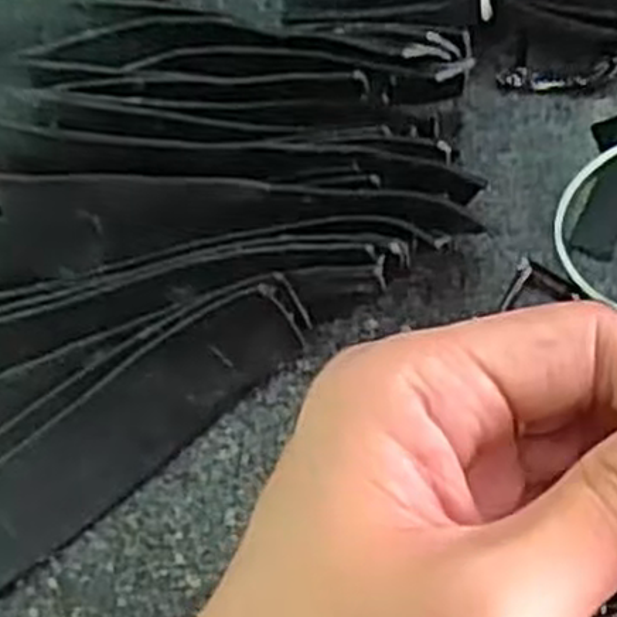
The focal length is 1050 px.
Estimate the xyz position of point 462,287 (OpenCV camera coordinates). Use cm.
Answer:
(4.1, -0.5, 28.1)

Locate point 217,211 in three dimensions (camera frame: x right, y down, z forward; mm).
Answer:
(-21, -22, 261)

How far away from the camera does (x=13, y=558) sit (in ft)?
0.935

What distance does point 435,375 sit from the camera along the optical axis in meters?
0.170

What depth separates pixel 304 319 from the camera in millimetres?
273

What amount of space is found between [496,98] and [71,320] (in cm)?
12.5

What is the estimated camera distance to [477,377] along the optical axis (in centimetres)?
17.1

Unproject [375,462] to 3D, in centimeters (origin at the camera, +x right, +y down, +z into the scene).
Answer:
(1.0, 2.4, 16.0)

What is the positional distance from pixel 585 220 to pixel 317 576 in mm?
155

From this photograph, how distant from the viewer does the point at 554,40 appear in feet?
0.935

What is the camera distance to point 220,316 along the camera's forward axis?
269 mm

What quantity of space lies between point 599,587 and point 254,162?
0.142 meters

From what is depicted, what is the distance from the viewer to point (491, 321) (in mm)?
178

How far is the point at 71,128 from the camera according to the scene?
0.273 m

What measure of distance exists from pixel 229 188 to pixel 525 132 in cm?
8.3

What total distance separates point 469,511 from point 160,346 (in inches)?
4.84

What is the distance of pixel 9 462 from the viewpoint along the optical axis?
0.283 meters

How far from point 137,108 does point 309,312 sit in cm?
6.4
